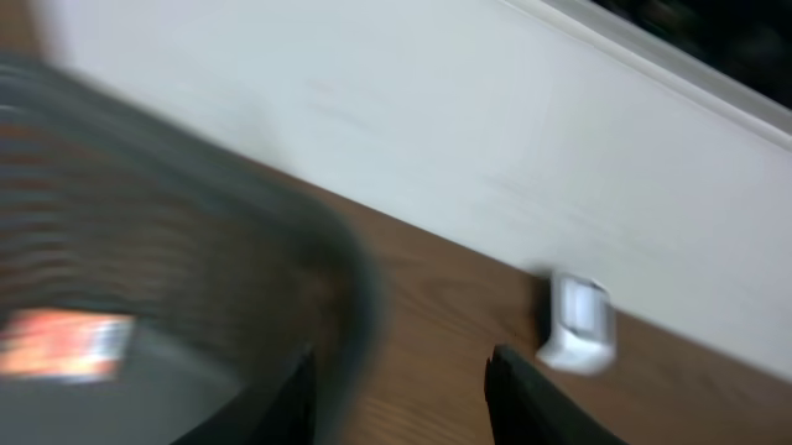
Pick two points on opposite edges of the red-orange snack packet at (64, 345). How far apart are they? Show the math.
Actual size: about 6.5 cm
Endpoints: (62, 380), (68, 310)
Apparent size = sqrt((68 - 62)^2 + (380 - 310)^2) = 70 px
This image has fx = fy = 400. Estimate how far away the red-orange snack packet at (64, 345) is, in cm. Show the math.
Depth = focal length * actual size / apparent size = 400 * 6.5 / 70 = 37.1 cm
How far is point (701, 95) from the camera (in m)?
0.435
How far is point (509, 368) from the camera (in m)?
0.079
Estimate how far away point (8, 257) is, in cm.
33.3
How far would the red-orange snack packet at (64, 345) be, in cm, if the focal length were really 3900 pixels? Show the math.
Depth = focal length * actual size / apparent size = 3900 * 6.5 / 70 = 362.1 cm
